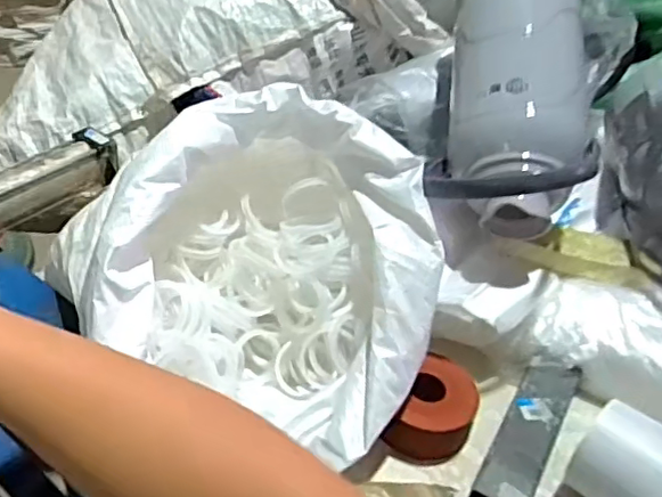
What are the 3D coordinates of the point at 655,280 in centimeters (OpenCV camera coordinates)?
(33.1, 3.2, 76.0)

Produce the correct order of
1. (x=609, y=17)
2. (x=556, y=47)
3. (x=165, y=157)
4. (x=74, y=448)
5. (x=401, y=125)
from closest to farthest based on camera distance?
(x=74, y=448) < (x=165, y=157) < (x=556, y=47) < (x=401, y=125) < (x=609, y=17)

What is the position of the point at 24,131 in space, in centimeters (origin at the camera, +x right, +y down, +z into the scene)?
(-44.2, -16.8, 89.8)

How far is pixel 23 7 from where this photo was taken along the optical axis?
2.465m

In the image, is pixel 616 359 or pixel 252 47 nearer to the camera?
pixel 616 359

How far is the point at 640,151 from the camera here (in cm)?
81.5

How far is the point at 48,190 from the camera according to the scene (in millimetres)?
764

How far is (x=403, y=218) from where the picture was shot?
0.665 m

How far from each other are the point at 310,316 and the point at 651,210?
0.402 m

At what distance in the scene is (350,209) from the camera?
69.7 centimetres

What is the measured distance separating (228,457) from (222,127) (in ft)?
1.350

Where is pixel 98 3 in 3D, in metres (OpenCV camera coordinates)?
(-0.378, -0.399, 1.023)

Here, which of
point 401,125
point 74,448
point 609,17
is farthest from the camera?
point 609,17

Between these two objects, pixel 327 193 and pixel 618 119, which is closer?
pixel 327 193

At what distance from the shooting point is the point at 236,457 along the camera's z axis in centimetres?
30.9

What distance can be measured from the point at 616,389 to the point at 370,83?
0.457 metres

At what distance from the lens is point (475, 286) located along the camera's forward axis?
748 millimetres

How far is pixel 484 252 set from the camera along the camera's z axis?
790 mm

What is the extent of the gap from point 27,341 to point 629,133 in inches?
33.33

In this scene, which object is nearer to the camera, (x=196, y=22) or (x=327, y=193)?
(x=327, y=193)

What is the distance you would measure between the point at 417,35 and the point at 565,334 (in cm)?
47.8

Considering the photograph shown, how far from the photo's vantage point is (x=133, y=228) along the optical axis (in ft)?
1.868
